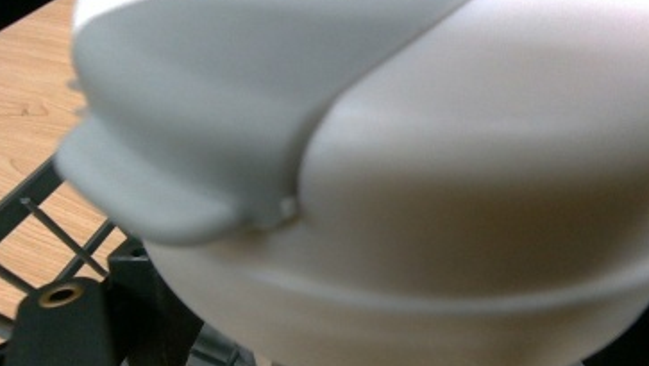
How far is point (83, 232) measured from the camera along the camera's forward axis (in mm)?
241

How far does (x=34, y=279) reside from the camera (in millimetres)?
221

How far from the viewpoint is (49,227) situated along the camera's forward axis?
13.6cm

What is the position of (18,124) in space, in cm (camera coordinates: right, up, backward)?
(-24.6, 4.7, -31.2)

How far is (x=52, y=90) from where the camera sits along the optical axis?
340mm

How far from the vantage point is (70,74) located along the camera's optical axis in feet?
1.164

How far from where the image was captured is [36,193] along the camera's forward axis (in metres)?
0.131

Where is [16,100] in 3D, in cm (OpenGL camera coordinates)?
(-26.3, 7.0, -33.2)

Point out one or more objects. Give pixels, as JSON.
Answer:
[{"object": "white bowl", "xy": [449, 195]}]

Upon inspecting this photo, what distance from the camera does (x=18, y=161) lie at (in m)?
0.284

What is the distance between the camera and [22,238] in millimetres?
240
